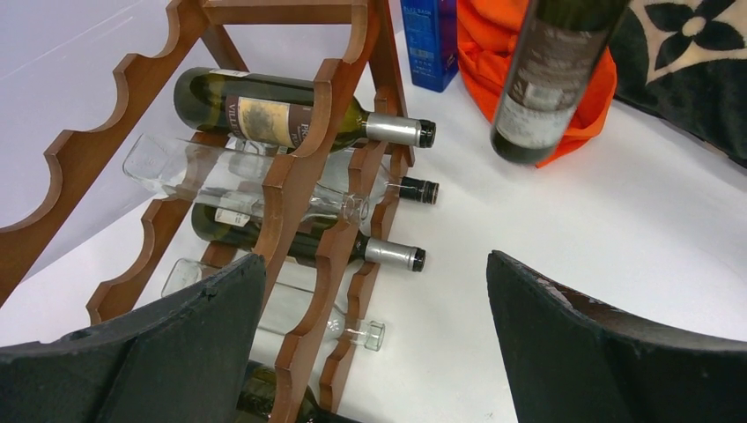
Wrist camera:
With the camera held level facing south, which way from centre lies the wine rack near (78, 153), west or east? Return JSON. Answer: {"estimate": "east"}
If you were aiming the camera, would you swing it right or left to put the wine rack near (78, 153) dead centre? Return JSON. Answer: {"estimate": "left"}
